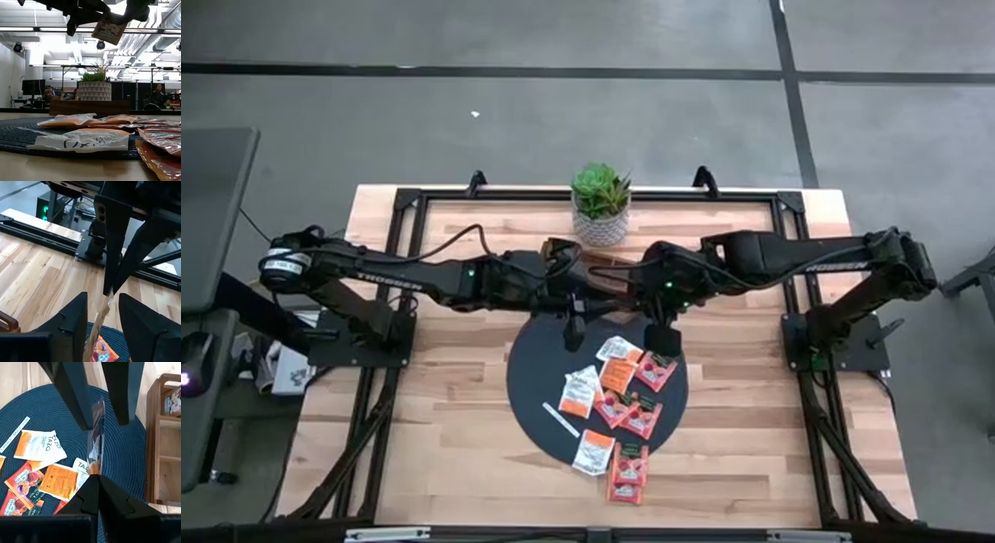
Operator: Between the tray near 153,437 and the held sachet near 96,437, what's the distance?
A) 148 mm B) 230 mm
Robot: B
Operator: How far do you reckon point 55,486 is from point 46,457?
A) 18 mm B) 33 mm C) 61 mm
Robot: C
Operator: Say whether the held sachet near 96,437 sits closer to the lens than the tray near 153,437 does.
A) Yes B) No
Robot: A
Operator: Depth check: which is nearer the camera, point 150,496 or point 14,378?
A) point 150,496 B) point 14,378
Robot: A
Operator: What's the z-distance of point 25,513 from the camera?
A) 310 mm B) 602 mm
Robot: A
